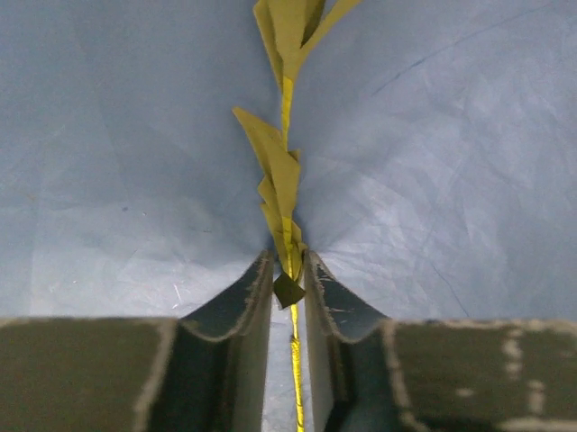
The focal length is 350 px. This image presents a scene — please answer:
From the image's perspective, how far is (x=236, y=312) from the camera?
0.278 ft

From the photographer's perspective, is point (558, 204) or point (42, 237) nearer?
point (42, 237)

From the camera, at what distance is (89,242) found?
0.465 feet

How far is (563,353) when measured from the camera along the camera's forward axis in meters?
0.033

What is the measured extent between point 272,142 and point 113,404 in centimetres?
10.8

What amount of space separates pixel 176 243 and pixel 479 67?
0.460 feet

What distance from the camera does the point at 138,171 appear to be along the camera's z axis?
134 mm

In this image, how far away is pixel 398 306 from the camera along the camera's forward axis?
6.93 inches

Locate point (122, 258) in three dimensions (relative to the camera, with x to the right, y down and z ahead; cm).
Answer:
(-7.1, 1.7, 14.6)

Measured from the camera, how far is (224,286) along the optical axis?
158 millimetres

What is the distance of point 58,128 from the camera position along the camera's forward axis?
124 millimetres

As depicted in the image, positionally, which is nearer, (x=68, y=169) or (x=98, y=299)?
(x=68, y=169)

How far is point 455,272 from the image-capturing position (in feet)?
0.568

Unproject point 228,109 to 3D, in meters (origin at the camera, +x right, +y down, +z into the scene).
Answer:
(-0.023, -0.040, 0.130)

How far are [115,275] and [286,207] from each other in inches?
3.10

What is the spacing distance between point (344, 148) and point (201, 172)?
0.188ft

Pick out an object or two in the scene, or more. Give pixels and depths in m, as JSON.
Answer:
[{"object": "stem", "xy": [287, 179], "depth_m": 0.135}]
